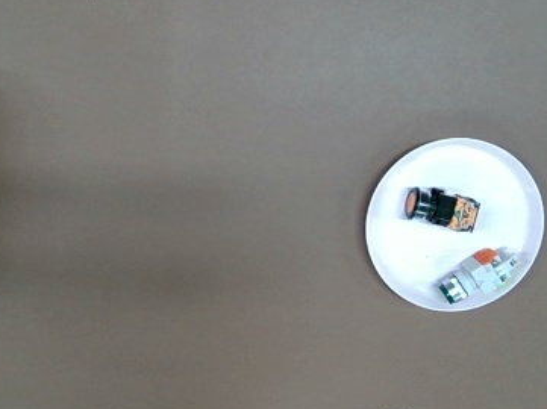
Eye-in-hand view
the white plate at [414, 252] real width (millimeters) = 184
